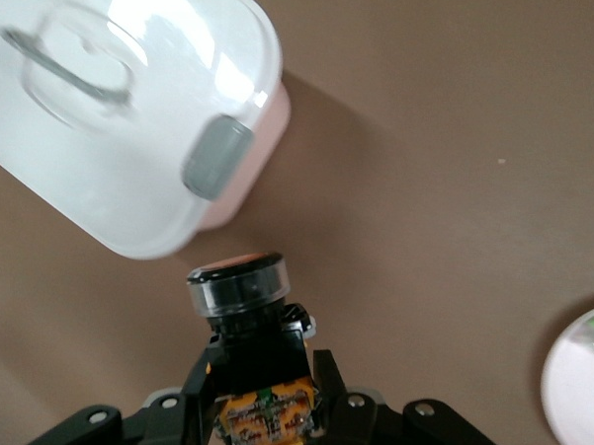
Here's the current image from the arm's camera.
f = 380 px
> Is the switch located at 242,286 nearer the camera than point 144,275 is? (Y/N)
Y
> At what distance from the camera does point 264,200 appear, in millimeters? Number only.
454
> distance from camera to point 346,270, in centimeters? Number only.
43
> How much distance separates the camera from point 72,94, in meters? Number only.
0.34
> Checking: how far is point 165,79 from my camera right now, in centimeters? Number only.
31
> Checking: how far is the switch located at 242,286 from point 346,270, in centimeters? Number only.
32
